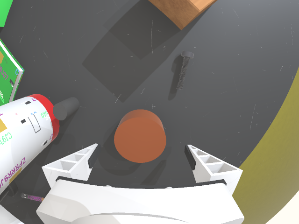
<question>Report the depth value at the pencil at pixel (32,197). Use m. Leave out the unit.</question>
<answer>0.182</answer>
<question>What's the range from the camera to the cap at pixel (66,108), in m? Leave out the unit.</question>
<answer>0.111</answer>
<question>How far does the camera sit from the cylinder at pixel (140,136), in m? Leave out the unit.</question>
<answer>0.124</answer>
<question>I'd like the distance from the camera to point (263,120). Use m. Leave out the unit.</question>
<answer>0.151</answer>
